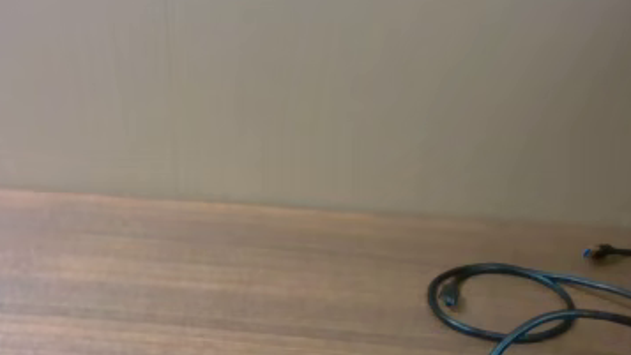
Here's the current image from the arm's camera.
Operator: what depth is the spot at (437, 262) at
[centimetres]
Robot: 53cm
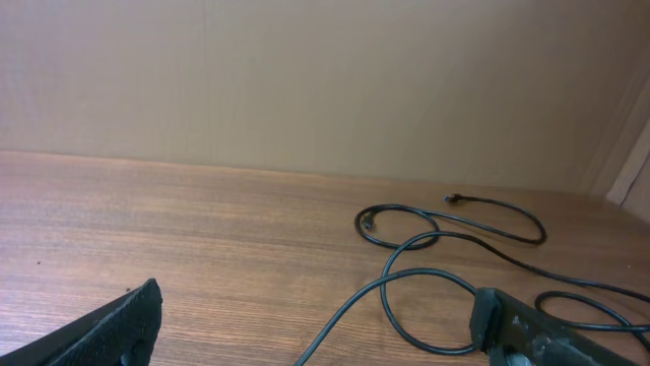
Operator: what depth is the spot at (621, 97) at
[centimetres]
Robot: 56cm
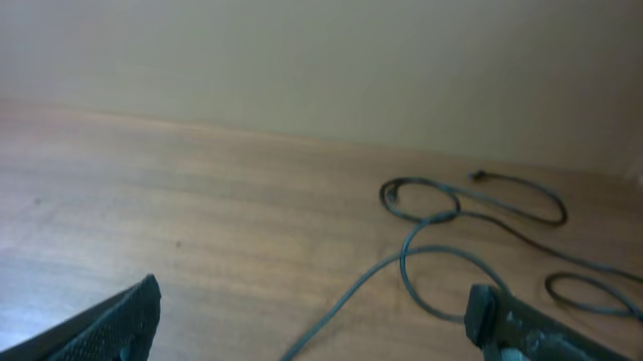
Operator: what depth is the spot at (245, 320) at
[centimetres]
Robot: 31cm
